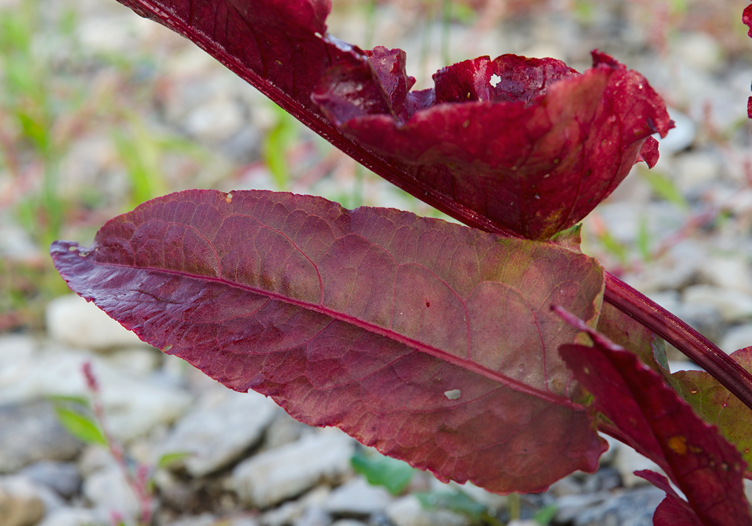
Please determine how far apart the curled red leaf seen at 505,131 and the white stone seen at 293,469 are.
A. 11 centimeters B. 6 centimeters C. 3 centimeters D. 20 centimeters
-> D
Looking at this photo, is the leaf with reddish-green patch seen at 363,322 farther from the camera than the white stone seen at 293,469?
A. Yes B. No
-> B
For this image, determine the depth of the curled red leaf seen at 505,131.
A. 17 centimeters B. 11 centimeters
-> A
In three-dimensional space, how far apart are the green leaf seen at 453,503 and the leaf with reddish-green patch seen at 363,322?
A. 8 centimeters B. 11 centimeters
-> B
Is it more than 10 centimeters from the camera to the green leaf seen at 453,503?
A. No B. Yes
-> B
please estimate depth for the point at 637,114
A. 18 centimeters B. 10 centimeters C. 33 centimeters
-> A
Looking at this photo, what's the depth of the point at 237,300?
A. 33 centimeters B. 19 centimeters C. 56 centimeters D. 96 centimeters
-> B
